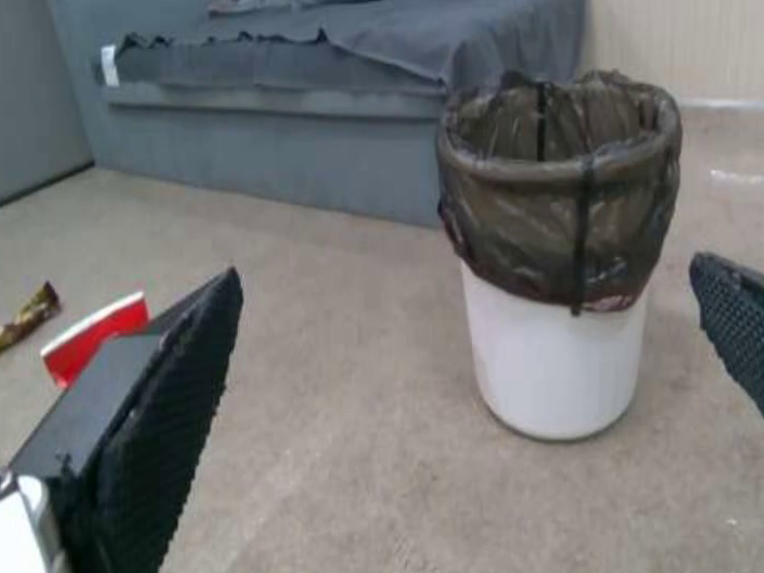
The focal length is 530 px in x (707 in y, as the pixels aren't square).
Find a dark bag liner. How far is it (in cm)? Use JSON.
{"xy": [559, 174], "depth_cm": 46.9}
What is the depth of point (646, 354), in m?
0.622
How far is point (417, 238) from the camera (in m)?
0.995
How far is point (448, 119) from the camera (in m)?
0.587
